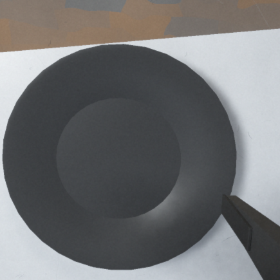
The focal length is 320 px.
Can you tell how far the plate located at <119, 157> is from the camera in cm?
23.4 centimetres
Estimate the camera's range to point <134, 114>. (in cm)
22.8 centimetres
What depth would a depth sensor at the camera report for point <196, 253> in cm?
25.5 centimetres
Now find how far point <201, 183> is from the plate located at <119, 157>. (in cm)
6.1 centimetres
